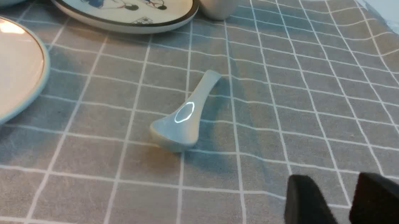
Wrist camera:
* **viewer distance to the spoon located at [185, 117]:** 11.6 inches
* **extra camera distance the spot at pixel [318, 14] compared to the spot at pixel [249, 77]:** 6.9 inches
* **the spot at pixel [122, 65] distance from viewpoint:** 13.8 inches
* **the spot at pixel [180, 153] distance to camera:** 11.0 inches
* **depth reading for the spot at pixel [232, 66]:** 15.4 inches
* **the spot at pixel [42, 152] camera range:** 10.0 inches
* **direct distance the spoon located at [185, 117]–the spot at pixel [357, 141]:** 7.3 inches
